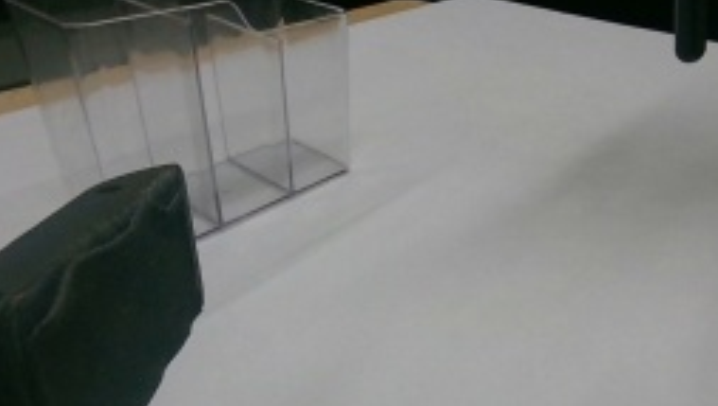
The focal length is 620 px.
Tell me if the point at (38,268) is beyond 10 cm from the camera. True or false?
False
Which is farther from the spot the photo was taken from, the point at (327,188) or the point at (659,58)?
The point at (659,58).
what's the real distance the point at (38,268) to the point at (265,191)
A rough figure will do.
About 24 cm apart.
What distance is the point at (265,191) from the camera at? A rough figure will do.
Looks like 31 cm.
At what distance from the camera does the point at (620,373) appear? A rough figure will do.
Looks like 21 cm.
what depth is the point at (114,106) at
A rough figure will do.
I'd say 24 cm.
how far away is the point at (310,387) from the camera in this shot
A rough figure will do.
Around 21 cm.
